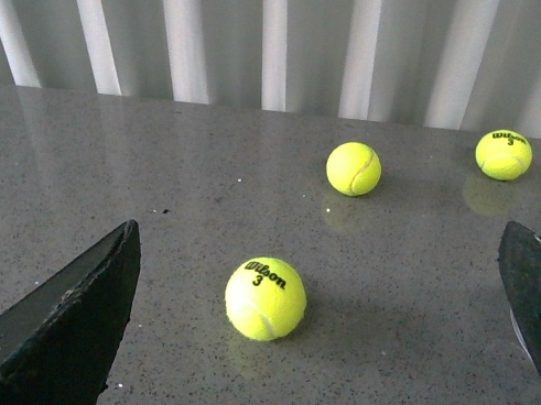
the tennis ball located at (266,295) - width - 2.6 in
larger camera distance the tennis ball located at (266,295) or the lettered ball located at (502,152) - the lettered ball
